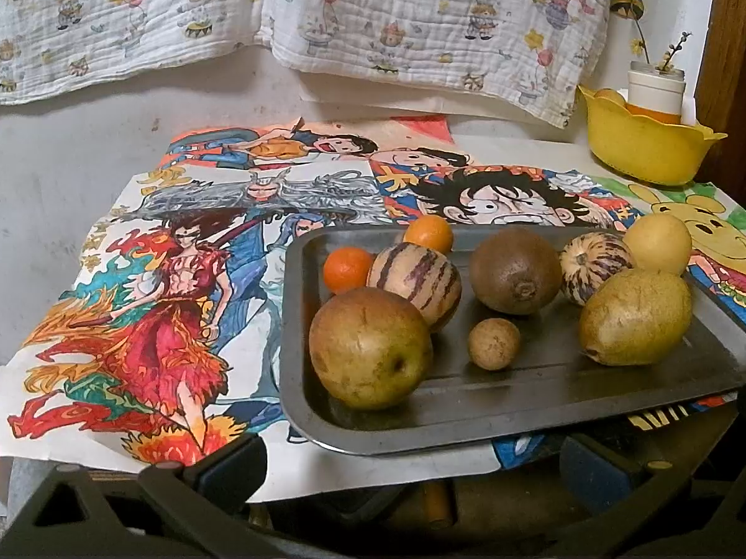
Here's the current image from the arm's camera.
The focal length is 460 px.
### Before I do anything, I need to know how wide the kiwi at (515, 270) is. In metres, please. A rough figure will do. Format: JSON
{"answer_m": 0.06}

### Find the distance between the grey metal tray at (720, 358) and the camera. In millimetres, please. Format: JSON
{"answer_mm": 264}

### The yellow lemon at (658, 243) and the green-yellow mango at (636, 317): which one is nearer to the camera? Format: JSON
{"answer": "green-yellow mango"}

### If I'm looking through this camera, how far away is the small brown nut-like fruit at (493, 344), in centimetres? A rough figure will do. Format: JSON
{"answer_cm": 23}

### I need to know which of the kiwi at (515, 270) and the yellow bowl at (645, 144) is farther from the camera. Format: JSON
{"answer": "yellow bowl"}

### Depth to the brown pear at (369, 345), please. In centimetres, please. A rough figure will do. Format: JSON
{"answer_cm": 18}

